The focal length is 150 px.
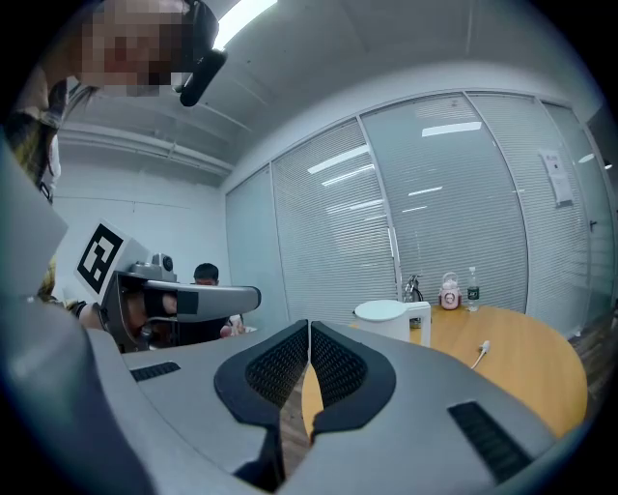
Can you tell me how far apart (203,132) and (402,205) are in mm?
3078

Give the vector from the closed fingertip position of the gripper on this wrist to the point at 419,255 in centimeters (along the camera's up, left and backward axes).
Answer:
(-0.3, -72.9, -73.5)

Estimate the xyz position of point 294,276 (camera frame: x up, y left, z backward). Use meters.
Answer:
(-0.280, 0.149, -1.359)

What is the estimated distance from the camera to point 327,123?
45.58 inches

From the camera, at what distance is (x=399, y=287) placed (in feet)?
2.981

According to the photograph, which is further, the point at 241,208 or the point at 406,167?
the point at 241,208

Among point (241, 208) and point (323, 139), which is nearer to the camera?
point (323, 139)

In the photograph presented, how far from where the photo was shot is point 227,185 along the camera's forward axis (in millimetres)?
2025

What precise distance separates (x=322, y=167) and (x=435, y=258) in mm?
1147

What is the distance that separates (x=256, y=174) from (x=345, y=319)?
1870mm

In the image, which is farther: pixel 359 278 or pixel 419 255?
pixel 359 278

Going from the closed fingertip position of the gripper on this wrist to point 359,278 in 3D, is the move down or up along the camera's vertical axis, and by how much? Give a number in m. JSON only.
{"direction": "down", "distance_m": 0.186}

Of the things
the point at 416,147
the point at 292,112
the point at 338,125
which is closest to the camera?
the point at 416,147

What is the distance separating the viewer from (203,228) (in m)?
1.836

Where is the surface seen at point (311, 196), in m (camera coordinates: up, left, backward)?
(0.453, -0.006, -1.268)

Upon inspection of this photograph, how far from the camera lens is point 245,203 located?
1760 mm

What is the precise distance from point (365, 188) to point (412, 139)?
54.1cm

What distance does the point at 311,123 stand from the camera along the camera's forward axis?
1.250m

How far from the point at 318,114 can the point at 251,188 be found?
1.150 meters

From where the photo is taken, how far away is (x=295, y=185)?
1.354 metres

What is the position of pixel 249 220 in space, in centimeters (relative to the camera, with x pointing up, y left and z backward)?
(32.5, 75.1, -170.6)

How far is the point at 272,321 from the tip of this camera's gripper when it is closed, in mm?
1678

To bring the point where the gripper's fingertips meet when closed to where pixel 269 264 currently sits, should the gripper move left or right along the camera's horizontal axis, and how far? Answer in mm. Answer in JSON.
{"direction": "left", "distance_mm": 428}

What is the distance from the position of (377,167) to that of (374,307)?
1032mm

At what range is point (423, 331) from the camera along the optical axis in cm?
28.2

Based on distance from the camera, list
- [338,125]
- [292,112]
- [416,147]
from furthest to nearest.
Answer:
[292,112] → [338,125] → [416,147]

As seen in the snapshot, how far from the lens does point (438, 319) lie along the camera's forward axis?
1.727ft
